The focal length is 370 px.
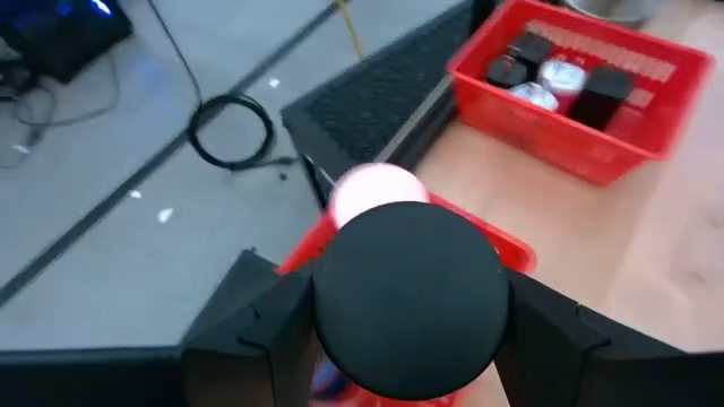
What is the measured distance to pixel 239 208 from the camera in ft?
4.327

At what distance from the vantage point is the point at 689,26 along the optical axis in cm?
35.4

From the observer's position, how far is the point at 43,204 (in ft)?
4.609

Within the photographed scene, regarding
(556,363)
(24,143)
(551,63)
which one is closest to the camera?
(556,363)

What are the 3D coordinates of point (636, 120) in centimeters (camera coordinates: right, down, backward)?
(22.4, -7.2, -29.9)

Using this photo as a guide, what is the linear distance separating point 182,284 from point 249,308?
4.199ft

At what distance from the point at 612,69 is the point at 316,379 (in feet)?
1.015

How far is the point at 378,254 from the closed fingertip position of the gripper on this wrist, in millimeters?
25

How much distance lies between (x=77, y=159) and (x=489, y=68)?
1765 mm

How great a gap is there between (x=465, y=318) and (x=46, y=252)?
1697 mm

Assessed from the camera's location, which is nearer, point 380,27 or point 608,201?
point 608,201

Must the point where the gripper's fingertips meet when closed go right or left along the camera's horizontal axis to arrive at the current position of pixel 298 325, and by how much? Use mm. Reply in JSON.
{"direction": "left", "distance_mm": 24}

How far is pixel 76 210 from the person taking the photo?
1.377m

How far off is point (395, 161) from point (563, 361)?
233 millimetres

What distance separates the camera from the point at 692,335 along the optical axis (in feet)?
0.733

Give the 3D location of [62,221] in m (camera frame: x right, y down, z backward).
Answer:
(-1.132, 0.051, -1.360)

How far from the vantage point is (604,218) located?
0.871 feet

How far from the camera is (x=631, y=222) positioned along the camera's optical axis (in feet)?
0.860

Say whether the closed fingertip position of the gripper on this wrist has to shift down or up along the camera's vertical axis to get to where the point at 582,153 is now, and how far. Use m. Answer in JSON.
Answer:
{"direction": "up", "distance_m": 0.058}

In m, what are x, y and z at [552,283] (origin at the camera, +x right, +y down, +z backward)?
(0.127, 0.051, -0.246)

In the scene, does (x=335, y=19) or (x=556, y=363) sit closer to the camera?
(x=556, y=363)

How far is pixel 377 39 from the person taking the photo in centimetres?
171.4

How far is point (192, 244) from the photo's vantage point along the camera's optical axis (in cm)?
126.3

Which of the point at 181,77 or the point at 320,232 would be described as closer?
the point at 320,232

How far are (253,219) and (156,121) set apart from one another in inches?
28.13

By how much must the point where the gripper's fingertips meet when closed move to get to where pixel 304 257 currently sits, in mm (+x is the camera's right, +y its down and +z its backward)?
(-45, 10, -104)

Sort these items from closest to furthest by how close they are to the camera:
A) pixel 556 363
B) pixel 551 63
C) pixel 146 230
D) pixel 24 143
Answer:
pixel 556 363, pixel 551 63, pixel 146 230, pixel 24 143
